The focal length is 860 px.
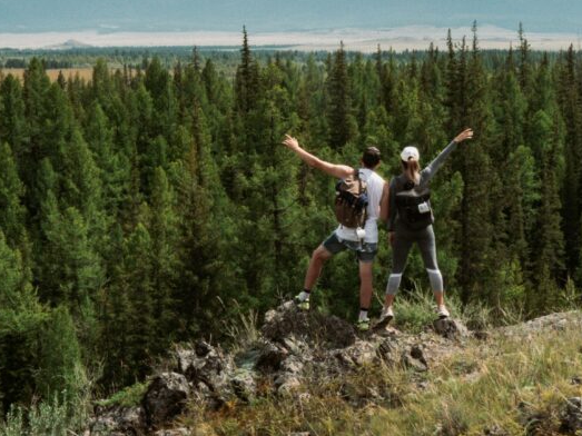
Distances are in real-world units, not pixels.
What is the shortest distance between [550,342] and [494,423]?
9.34ft

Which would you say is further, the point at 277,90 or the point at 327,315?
the point at 277,90

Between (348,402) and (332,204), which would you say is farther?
(332,204)

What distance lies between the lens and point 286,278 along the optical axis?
1823 inches

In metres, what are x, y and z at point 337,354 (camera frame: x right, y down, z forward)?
(0.61, 1.76, 11.15)

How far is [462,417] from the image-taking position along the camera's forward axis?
8060mm

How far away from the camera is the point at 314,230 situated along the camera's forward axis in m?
47.6

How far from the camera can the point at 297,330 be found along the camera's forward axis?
12236 millimetres

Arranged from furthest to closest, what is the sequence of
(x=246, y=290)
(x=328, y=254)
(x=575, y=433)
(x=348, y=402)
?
(x=246, y=290) → (x=328, y=254) → (x=348, y=402) → (x=575, y=433)

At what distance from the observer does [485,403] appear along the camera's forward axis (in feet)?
27.3

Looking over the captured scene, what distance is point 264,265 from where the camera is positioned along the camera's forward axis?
47.7 metres

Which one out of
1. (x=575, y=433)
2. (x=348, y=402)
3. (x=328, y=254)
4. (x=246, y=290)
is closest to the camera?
(x=575, y=433)

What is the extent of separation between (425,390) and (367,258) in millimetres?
3156

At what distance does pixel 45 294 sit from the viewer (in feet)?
243

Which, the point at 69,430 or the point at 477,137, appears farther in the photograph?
the point at 477,137

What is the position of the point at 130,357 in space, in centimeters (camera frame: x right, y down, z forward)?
(-955, 838, 5292)

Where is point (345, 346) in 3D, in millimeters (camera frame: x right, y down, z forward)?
(750, 1752, 11769)

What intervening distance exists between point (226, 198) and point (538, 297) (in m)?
25.0

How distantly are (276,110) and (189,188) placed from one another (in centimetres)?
1012

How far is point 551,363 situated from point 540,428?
1847 millimetres

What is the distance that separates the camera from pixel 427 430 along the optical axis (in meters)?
8.10

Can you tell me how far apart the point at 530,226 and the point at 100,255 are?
3889cm

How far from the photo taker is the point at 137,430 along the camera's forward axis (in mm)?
10700
